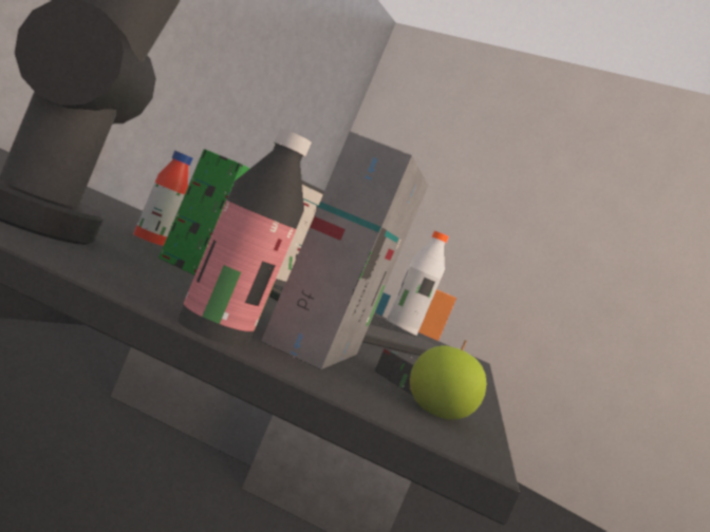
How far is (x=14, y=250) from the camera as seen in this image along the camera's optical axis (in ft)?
1.848

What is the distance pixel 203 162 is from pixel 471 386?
1.550 ft

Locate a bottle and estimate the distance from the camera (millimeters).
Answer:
[419, 285], 1178 millimeters

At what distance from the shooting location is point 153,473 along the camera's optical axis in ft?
6.858

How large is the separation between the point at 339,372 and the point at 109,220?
1.915 feet

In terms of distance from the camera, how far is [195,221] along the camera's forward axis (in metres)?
0.842

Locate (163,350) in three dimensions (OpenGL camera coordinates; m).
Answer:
(-0.155, -0.069, -0.528)

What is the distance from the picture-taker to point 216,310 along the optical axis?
21.11 inches

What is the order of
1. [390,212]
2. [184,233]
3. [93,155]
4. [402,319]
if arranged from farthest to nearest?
[402,319] → [184,233] → [93,155] → [390,212]

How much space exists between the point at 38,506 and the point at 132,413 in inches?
32.37

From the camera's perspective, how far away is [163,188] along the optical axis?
973 mm

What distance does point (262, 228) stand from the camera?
535 millimetres

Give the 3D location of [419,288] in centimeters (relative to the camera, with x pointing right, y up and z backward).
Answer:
(11.9, -4.2, -117.8)

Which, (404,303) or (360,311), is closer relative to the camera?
(360,311)

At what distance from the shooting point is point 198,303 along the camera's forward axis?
540 millimetres

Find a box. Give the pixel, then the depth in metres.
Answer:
[347,253], 0.595 metres

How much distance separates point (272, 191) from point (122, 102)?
28.5 centimetres

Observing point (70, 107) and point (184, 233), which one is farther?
point (184, 233)

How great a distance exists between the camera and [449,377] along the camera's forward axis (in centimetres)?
57.3
